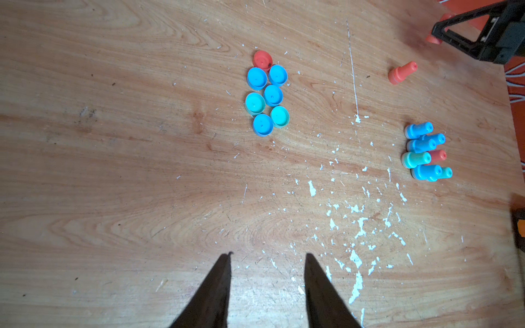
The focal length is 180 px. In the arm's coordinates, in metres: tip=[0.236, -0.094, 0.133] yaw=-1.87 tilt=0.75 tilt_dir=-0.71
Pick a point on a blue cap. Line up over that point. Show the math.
Blue cap: pixel (257, 80)
Going straight down, the gripper lands at: (227, 229)
Gap right in the picture ≈ 0.033 m
Gap up in the picture ≈ 0.175 m
Picture right, in the arm's axes = (cos(yaw), sin(yaw)) = (cos(-1.87), sin(-1.87)) = (-0.295, -0.956)
Picture up, in the arm's axes = (-sin(yaw), cos(yaw)) = (0.956, -0.295)
Move = gap right · picture right + gap up · picture up = 0.033 · (-0.295, -0.956) + 0.175 · (0.956, -0.295) = (0.158, -0.083) m
Target = tip + move = (0.236, -0.094) + (0.158, -0.083) = (0.394, -0.177) m
Length of the move = √(0.158² + (-0.083)²) = 0.178 m
Already lined up (within 0.02 m)? 0.178 ≥ 0.02, so no
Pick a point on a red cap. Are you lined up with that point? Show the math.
Red cap: pixel (263, 62)
Going straight down, the gripper lands at: (227, 229)
Gap right in the picture ≈ 0.040 m
Gap up in the picture ≈ 0.204 m
Picture right, in the arm's axes = (cos(yaw), sin(yaw)) = (cos(-1.87), sin(-1.87)) = (-0.295, -0.956)
Picture up, in the arm's axes = (-sin(yaw), cos(yaw)) = (0.956, -0.295)
Move = gap right · picture right + gap up · picture up = 0.040 · (-0.295, -0.956) + 0.204 · (0.956, -0.295) = (0.183, -0.098) m
Target = tip + move = (0.236, -0.094) + (0.183, -0.098) = (0.419, -0.192) m
Length of the move = √(0.183² + (-0.098)²) = 0.208 m
Lined up (within 0.02 m)? 0.208 ≥ 0.02, so no
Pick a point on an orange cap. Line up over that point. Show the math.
Orange cap: pixel (398, 74)
Going straight down, the gripper lands at: (227, 229)
Gap right in the picture ≈ 0.290 m
Gap up in the picture ≈ 0.236 m
Picture right, in the arm's axes = (cos(yaw), sin(yaw)) = (cos(-1.87), sin(-1.87)) = (-0.295, -0.956)
Picture up, in the arm's axes = (-sin(yaw), cos(yaw)) = (0.956, -0.295)
Move = gap right · picture right + gap up · picture up = 0.290 · (-0.295, -0.956) + 0.236 · (0.956, -0.295) = (0.140, -0.347) m
Target = tip + move = (0.236, -0.094) + (0.140, -0.347) = (0.376, -0.441) m
Length of the move = √(0.140² + (-0.347)²) = 0.374 m
Already lined up (within 0.02 m)? 0.374 ≥ 0.02, so no
